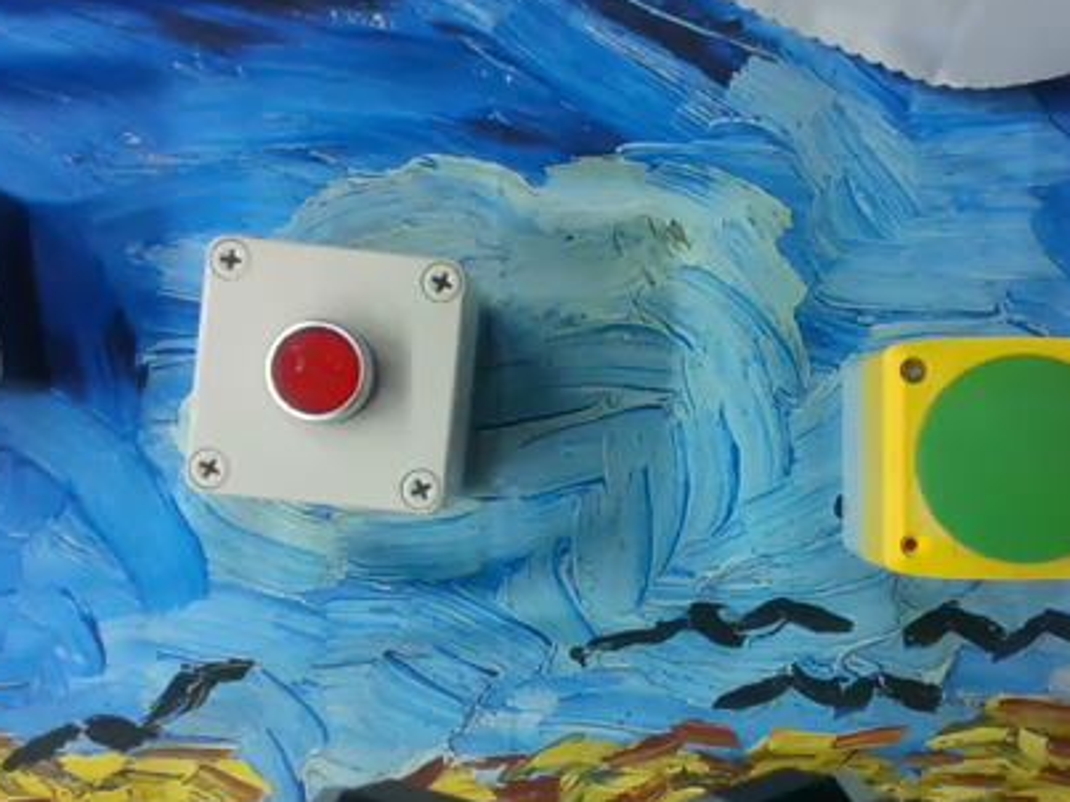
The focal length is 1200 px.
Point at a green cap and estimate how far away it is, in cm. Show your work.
Position in the image: (1023, 460)
Edge pixels: (1023, 357), (1023, 561)
Apparent size = 561 - 357 = 204 px
Physical size ≈ 5.8 cm
Depth = focal length * physical size / apparent size = 1200 * 5.8 / 204 = 34.1 cm
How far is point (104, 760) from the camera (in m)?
0.42
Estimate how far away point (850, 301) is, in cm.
42.5
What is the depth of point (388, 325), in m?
0.34
